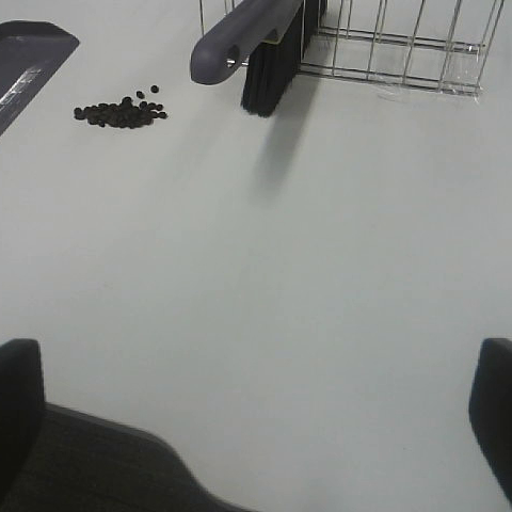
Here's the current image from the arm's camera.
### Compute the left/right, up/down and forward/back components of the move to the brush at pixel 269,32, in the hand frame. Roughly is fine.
Head 2 centimetres to the right, 7 centimetres up and 38 centimetres forward.

